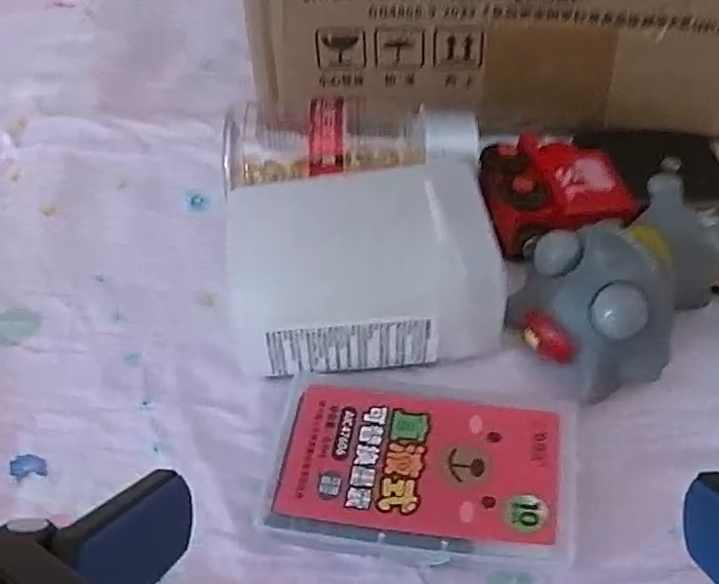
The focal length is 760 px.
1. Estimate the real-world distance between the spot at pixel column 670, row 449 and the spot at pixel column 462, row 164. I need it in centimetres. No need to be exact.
Estimated: 12 cm.
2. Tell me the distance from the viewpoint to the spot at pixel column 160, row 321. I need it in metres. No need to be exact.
Roughly 0.26 m.
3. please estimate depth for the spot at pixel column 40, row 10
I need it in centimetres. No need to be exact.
Somewhere near 44 cm.
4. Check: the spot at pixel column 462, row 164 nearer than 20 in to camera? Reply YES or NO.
YES
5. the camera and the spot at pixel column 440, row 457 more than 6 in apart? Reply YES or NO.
YES
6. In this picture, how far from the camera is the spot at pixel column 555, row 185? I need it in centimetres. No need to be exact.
It's 26 cm away.
